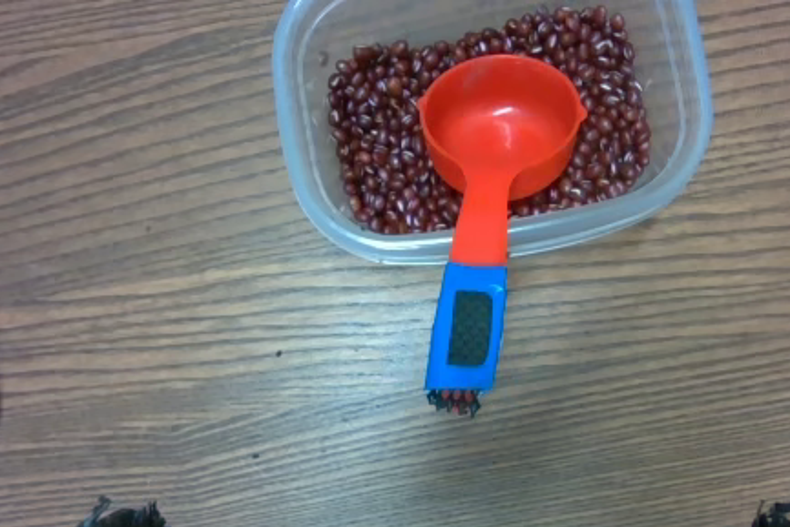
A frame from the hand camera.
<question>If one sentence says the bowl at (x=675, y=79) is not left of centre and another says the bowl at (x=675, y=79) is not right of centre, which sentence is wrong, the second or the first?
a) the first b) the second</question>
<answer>b) the second</answer>
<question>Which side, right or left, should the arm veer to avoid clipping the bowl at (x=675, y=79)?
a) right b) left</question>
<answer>b) left</answer>
